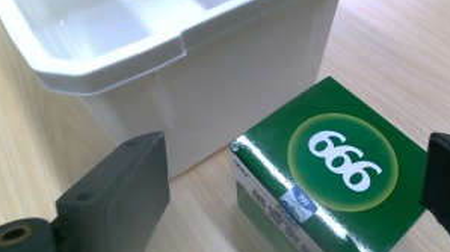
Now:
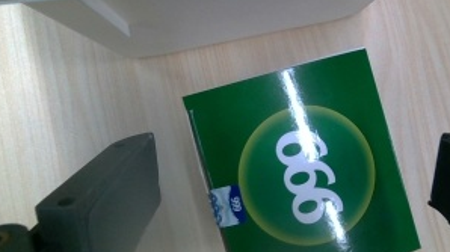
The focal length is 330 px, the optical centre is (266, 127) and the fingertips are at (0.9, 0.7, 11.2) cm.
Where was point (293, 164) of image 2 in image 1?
[327, 154]
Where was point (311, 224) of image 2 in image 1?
[365, 190]
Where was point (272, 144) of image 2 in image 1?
[305, 147]
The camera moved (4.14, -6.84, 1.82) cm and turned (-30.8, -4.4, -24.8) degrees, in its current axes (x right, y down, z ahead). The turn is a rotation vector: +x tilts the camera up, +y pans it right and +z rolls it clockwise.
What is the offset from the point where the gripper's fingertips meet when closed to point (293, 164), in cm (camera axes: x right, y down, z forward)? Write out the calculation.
Match in image 1: (327, 154)
Lens distortion: small
With the camera's turn undone = (327, 154) rotated by (30.8, 4.4, 24.8) degrees = (382, 4)
Disparity in y = 4 − 164 = -160 px
Pixels from centre = 4 − 127 = -123 px
Depth = (focal length × move down − pixels from centre × move ahead) / disparity = (330 × (-6.84) − (-123) × 1.82) / (-160) = (-2257.2 − (-223.86)) / (-160) = -2033.34 / (-160) = 12.7 cm
Right of the camera = (x − centre x) × depth / focal length = (293 − 266) × 12.7 / 330 = 1.0 cm
Down from the camera = (y − centre y) × depth / focal length = (164 − 127) × 12.7 / 330 = 1.4 cm
Offset = (right, down, depth) − fingertips = (1.0, 1.4, 12.7) − (0.9, 0.7, 11.2) = (0.1, 0.7, 1.5) cm
Between the fingers? maybe
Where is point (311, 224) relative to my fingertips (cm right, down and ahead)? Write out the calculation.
Match in image 1: (365, 190)
Lens distortion: small
With the camera's turn undone = (365, 190) rotated by (30.8, 4.4, 24.8) degrees = (396, 57)
Disparity in y = 57 − 224 = -167 px
Pixels from centre = 57 − 127 = -70 px
Depth = (focal length × move down − pixels from centre × move ahead) / disparity = (330 × (-6.84) − (-70) × 1.82) / (-167) = (-2257.2 − (-127.4)) / (-167) = -2129.8 / (-167) = 12.8 cm
Right of the camera = (x − centre x) × depth / focal length = (311 − 266) × 12.8 / 330 = 1.7 cm
Down from the camera = (y − centre y) × depth / focal length = (224 − 127) × 12.8 / 330 = 3.8 cm
Offset = (right, down, depth) − fingertips = (1.7, 3.8, 12.8) − (0.9, 0.7, 11.2) = (0.8, 3.1, 1.6) cm
Between the fingers? no
